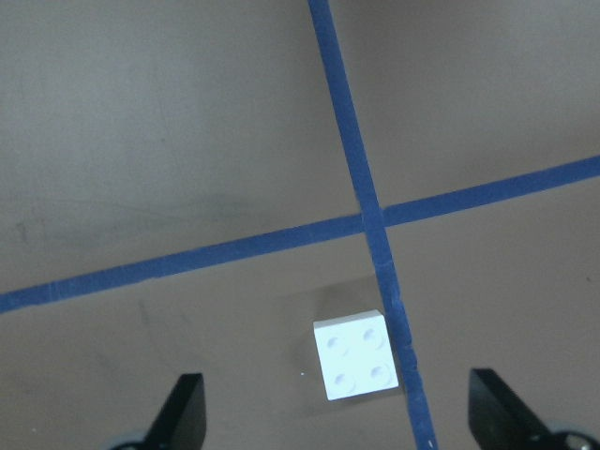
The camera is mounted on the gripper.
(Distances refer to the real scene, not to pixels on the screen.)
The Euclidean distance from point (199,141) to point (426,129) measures 116 millimetres.
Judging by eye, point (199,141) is 222 millimetres from the camera.
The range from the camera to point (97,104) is 223 millimetres.
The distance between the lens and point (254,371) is 215 millimetres.
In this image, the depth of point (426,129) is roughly 222 millimetres.
